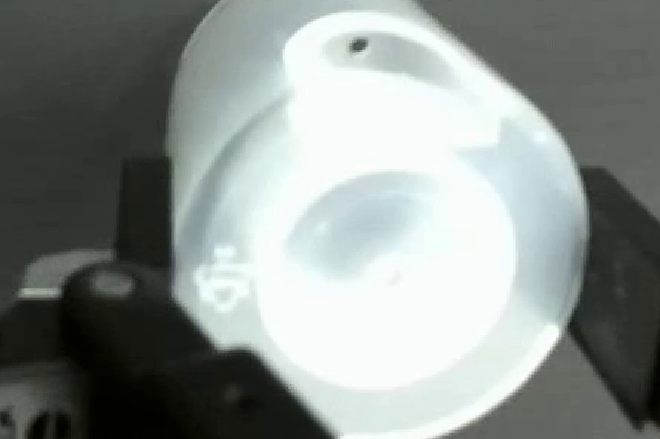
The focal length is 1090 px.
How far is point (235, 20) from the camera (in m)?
0.194
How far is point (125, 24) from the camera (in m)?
0.209
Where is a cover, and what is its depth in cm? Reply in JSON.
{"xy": [389, 362], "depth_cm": 15.4}
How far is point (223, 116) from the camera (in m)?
0.167
